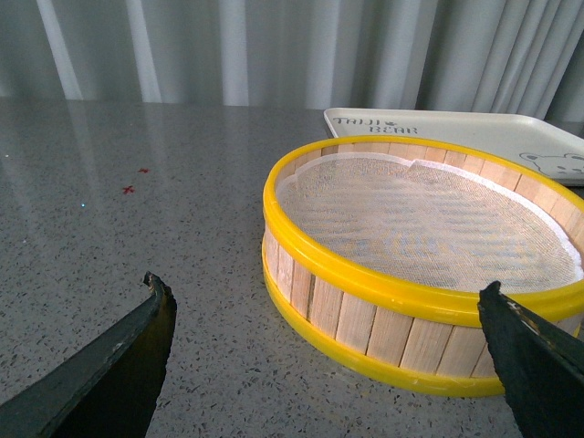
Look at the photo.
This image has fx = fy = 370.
The forward offset of the steamer basket seen at column 411, row 335 from the gripper's fingertips along the tool axis is 0.048 meters.
Compared with the fingertips, the steamer basket seen at column 411, row 335 sits off to the side by 0.049 meters to the right.
